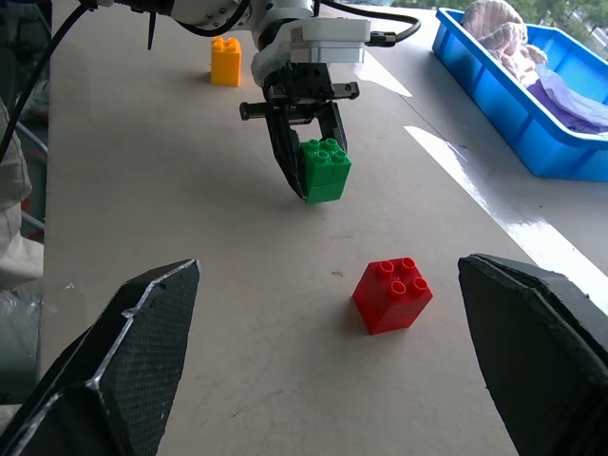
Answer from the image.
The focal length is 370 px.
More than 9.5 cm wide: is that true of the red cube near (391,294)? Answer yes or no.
No.
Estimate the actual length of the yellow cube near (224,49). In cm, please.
Around 4.4 cm.
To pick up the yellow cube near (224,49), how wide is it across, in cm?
Around 3.0 cm.
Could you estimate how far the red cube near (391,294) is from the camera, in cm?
Around 20.8 cm.
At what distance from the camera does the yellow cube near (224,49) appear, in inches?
Around 14.6 in.
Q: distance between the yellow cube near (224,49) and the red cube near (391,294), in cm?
Around 30.0 cm.
